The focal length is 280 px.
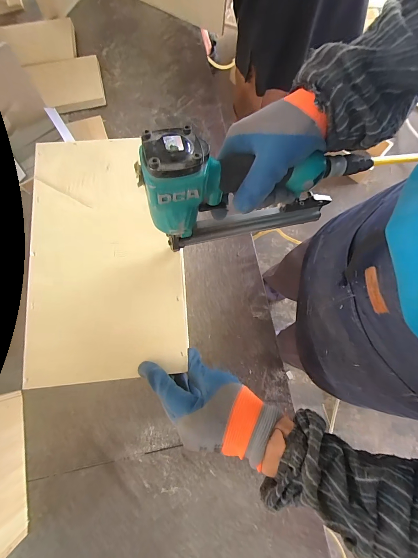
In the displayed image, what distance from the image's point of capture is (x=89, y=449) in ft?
1.46

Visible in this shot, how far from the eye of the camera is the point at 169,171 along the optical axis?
0.24 meters

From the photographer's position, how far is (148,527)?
41.8cm

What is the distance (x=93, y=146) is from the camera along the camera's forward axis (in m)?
0.42

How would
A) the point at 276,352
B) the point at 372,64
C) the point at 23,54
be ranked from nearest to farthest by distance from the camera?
the point at 372,64, the point at 276,352, the point at 23,54

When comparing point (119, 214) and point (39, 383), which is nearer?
point (39, 383)

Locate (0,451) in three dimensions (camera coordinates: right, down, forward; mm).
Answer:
(-292, 241, 392)

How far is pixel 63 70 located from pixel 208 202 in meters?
0.53

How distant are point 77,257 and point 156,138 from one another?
21.5 cm

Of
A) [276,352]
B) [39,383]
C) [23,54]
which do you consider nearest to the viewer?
[39,383]

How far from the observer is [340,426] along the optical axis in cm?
118.6

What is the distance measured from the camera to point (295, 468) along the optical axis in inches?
10.87

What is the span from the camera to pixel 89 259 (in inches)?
15.28

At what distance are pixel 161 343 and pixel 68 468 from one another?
10.85 inches

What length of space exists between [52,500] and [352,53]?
671 millimetres

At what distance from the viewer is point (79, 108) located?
580 millimetres

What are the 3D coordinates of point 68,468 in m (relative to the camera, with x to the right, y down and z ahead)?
(-0.220, 0.297, 0.440)

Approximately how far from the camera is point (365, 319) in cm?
40.6

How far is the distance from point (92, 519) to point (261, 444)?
32.5cm

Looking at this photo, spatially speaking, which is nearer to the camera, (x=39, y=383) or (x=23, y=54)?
(x=39, y=383)

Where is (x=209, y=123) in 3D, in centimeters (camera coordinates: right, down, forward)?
(0.1, -33.6, 60.9)

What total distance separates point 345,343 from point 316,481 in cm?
26.3

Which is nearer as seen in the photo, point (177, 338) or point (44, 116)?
point (177, 338)
